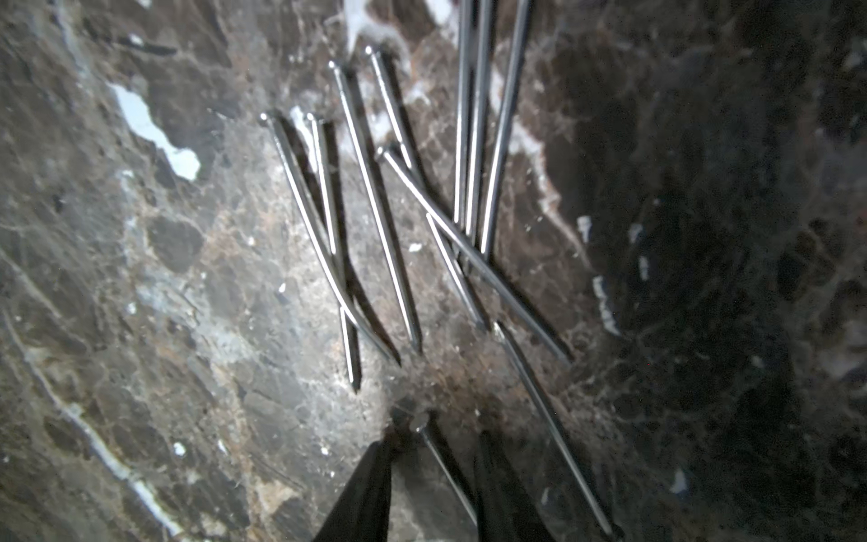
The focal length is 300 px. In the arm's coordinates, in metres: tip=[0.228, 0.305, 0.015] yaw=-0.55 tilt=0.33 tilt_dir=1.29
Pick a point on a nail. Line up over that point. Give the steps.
Nail: pixel (398, 275)
Going straight down, the gripper lands at: (431, 445)
Offset right in the picture ≈ -0.009 m
Offset up in the picture ≈ 0.052 m
Picture right, in the arm's axes = (cos(yaw), sin(yaw)) = (cos(-0.55), sin(-0.55)) = (0.853, -0.523)
Picture up, in the arm's axes = (-sin(yaw), cos(yaw)) = (0.523, 0.853)
Move = offset right × picture right + offset up × picture up = -0.009 × (0.853, -0.523) + 0.052 × (0.523, 0.853) = (0.020, 0.049) m
Target = tip + move = (0.228, 0.305) + (0.020, 0.049) = (0.248, 0.354) m
Length of the move = √(0.020² + 0.049²) = 0.053 m
Lined up already (within 0.02 m)? 0.053 ≥ 0.02, so no
